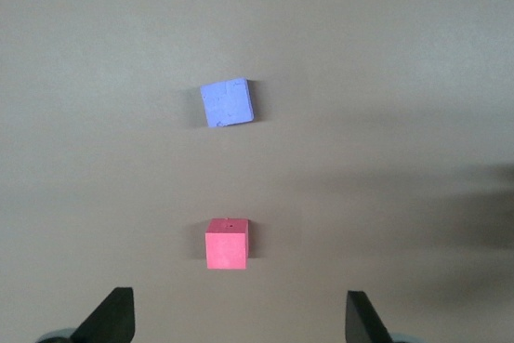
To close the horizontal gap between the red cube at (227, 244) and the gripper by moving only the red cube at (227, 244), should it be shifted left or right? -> Right.
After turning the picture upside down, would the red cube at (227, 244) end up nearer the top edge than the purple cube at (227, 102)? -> Yes.
